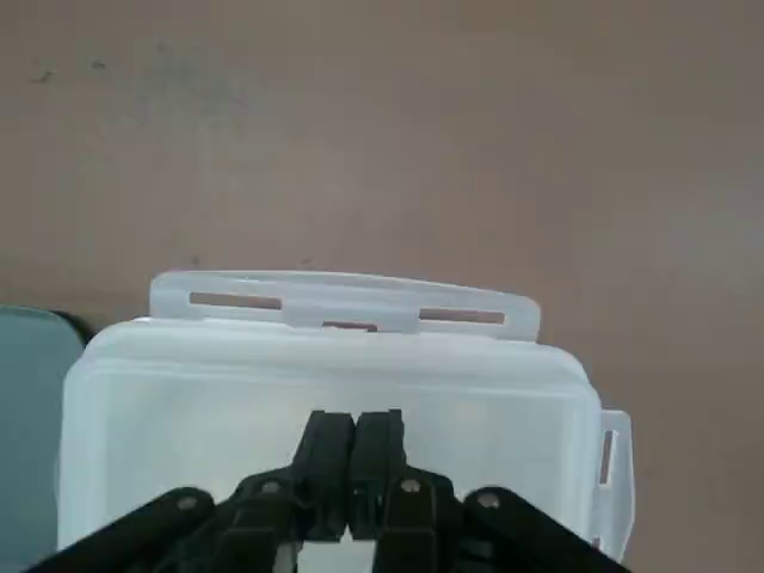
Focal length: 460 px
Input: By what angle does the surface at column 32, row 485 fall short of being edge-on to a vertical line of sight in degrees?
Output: 89 deg
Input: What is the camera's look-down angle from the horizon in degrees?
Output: 85 deg
